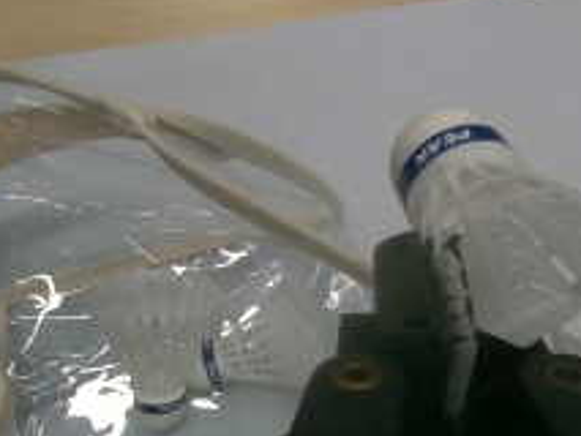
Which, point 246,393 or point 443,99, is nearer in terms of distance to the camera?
point 246,393

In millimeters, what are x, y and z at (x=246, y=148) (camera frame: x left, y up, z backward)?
(17, 29, -252)

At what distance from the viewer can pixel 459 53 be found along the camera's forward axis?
1.483ft

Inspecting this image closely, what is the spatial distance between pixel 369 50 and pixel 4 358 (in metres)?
0.307

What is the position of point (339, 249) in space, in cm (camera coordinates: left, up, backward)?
(-1.5, -0.9, -17.5)

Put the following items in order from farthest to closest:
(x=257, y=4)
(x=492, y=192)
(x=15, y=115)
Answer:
(x=257, y=4) > (x=15, y=115) > (x=492, y=192)

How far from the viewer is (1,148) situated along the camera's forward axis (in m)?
0.282

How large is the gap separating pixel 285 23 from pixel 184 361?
0.253 metres

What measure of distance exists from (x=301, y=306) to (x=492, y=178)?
0.848 ft

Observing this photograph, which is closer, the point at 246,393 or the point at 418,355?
the point at 418,355

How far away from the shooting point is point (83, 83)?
39.8 centimetres

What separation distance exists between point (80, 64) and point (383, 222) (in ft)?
0.717

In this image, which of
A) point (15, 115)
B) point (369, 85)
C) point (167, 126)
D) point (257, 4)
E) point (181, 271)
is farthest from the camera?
point (257, 4)

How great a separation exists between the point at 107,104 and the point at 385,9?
1.019 feet

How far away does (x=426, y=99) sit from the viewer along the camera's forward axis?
1.416ft

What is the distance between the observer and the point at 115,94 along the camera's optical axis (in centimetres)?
39.9

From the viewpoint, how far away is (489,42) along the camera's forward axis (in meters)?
0.460

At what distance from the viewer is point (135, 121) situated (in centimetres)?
19.5

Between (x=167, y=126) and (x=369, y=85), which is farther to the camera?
(x=369, y=85)

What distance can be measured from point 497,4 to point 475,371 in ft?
1.532

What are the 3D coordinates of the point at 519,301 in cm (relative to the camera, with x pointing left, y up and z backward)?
(-3.3, -1.2, -8.2)

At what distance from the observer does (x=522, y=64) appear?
1.503 ft

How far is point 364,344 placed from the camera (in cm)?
8.5
